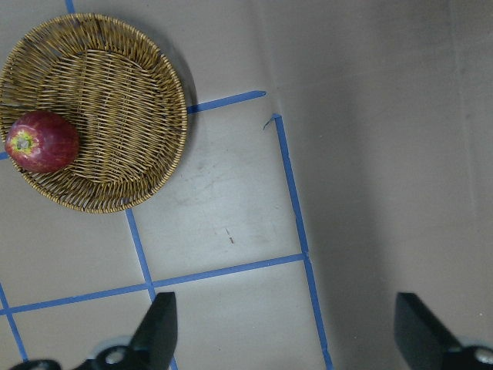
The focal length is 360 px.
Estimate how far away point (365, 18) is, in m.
0.448
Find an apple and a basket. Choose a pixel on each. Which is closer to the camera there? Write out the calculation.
Apple: at (41, 142), depth ≈ 43.0 cm
Basket: at (88, 68), depth ≈ 47.5 cm
Depths: 43.0 < 47.5
Closer: apple
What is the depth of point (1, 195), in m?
0.522
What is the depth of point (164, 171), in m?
0.469
